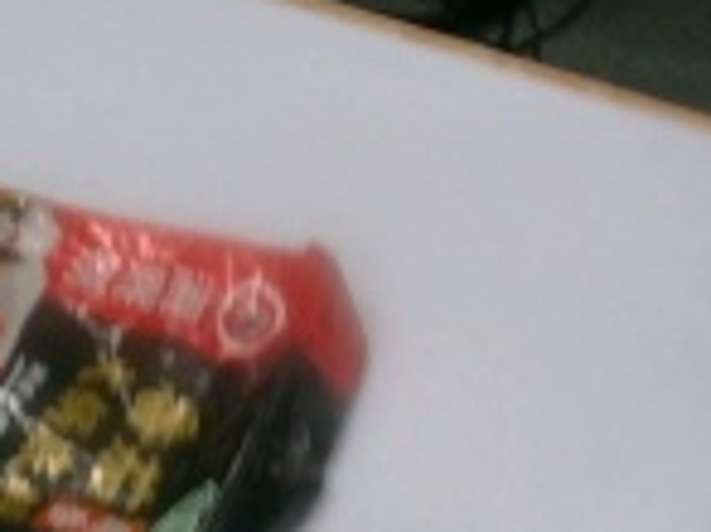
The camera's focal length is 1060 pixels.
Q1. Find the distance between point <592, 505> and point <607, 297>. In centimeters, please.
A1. 9.6cm

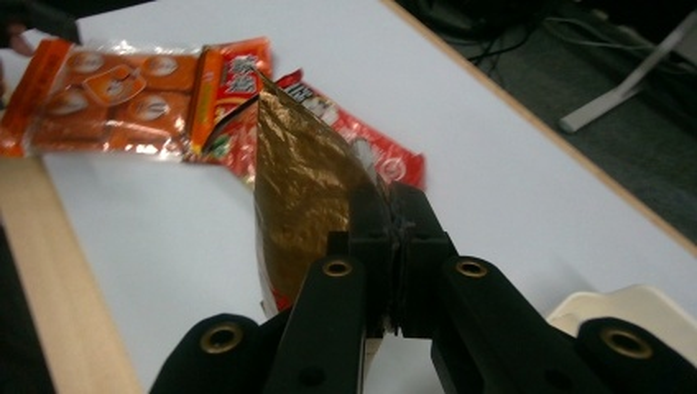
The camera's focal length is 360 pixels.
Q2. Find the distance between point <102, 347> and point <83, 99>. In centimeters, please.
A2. 25.7cm

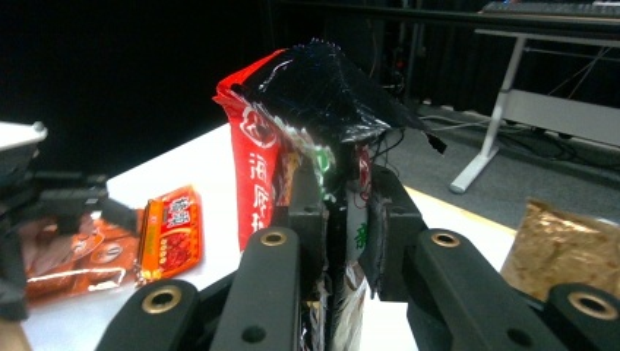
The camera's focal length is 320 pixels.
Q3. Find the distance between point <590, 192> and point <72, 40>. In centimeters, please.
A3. 218.6cm

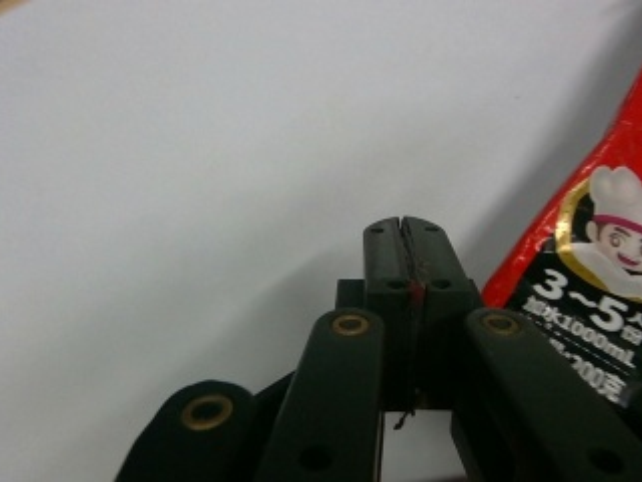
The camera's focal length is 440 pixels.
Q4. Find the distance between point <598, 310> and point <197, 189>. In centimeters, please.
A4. 13.0cm

